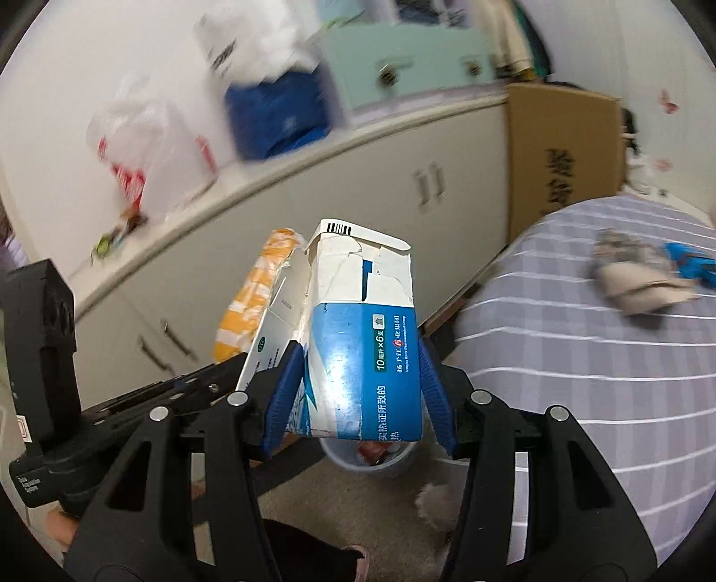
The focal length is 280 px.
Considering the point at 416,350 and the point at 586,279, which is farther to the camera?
the point at 586,279

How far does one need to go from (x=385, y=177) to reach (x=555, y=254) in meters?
0.48

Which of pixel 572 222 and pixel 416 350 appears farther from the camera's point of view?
pixel 572 222

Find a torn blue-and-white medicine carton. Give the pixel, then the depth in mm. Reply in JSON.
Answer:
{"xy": [362, 340], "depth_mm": 113}

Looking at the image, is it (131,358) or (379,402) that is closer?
(379,402)

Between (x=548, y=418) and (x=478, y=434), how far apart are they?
0.077 feet

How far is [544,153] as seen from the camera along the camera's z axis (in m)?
0.77

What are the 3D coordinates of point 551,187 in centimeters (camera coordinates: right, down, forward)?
(72.7, -33.3, 82.6)

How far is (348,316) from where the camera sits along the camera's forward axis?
118 mm

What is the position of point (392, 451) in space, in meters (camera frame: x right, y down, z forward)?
(0.096, 0.510, 0.678)

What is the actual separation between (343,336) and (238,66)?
0.70m

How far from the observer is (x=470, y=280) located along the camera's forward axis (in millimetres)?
1097

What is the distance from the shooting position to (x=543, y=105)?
0.66 metres

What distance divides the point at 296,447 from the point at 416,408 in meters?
0.91

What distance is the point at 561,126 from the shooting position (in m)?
0.65

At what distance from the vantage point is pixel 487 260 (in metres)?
1.13

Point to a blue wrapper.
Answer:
[689,264]

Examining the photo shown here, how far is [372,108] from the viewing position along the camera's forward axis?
64.3 cm

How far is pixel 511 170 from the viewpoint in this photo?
936 mm
